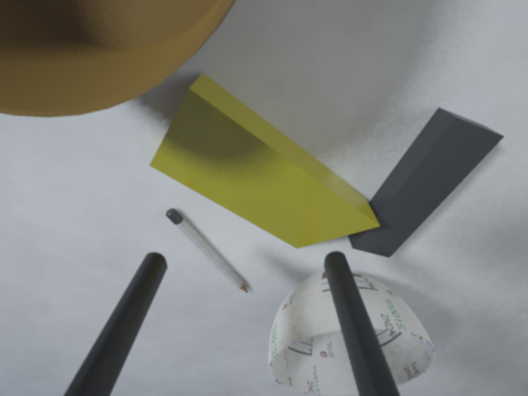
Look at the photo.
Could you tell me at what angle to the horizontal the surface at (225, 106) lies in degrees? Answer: 90
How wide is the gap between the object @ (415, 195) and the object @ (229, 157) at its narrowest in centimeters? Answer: 0.6
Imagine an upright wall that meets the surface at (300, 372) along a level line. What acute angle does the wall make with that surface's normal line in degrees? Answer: 85
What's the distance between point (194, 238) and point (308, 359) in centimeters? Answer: 15.6
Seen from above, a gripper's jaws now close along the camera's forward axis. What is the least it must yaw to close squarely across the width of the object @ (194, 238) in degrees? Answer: 62
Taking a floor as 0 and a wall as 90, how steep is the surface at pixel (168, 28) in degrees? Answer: 0
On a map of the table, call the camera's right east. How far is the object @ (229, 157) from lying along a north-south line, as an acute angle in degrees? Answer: 52
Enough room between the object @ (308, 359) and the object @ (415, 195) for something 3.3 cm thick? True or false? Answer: false
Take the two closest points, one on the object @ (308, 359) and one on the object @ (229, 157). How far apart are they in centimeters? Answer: 2.7
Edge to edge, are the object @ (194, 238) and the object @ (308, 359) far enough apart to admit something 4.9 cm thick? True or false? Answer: false
